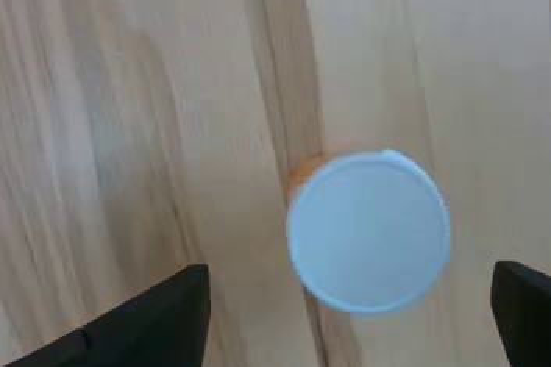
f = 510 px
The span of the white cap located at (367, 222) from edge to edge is 2.4 centimetres.
